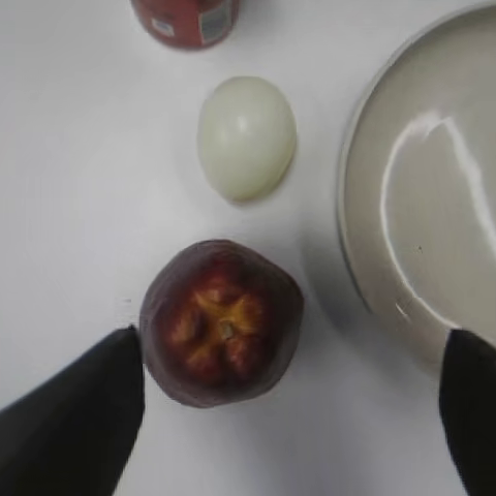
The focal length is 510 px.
What is the two-direction offset between the gripper axis and the plate at pixel [487, 197] (cm)? Answer: Right 10 centimeters; up 0 centimeters.
How much approach distance remains between the fingertips and the plate at pixel [487, 197] (cm)? Answer: 14 centimeters.
How far am I from the apple at pixel [221, 323], measured at the fingertips (cm)? Answer: 5 centimeters.
